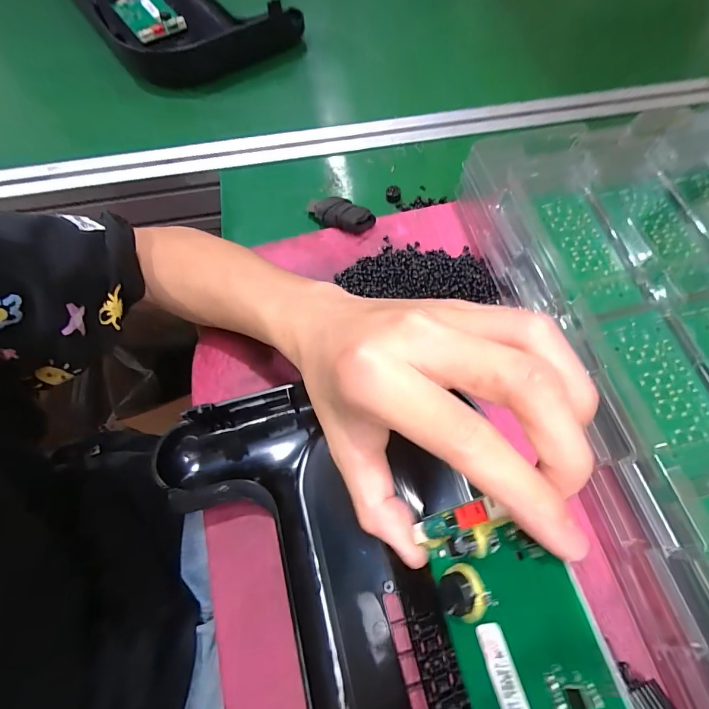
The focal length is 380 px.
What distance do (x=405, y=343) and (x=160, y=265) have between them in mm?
234

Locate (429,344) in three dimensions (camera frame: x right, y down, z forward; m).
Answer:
(0.026, -0.003, 0.131)

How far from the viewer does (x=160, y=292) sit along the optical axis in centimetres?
29.9

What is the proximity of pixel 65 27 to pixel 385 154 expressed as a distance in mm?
1058

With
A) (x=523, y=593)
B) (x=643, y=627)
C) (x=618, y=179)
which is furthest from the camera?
(x=618, y=179)

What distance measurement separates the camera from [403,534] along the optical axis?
0.154m

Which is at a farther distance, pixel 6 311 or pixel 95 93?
pixel 95 93

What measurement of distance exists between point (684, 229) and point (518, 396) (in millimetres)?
301

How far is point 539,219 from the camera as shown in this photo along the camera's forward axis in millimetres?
294

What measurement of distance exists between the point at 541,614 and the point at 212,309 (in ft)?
0.786

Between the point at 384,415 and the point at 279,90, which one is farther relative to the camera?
the point at 279,90

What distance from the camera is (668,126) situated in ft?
1.028

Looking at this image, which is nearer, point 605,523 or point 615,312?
point 605,523

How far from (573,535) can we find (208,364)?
271 mm

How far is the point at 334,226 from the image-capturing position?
350mm

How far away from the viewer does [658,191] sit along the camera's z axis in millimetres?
304

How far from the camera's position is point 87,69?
38.80 inches

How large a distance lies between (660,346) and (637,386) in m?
0.036

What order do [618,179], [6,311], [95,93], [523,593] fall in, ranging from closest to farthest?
[523,593] < [6,311] < [618,179] < [95,93]

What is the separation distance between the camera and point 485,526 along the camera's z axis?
0.449ft

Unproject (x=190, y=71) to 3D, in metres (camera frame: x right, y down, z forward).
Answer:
(-0.192, -0.334, 0.462)

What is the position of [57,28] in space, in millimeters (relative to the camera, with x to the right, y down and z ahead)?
(-716, -790, 963)

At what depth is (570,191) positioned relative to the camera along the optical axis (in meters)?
0.304
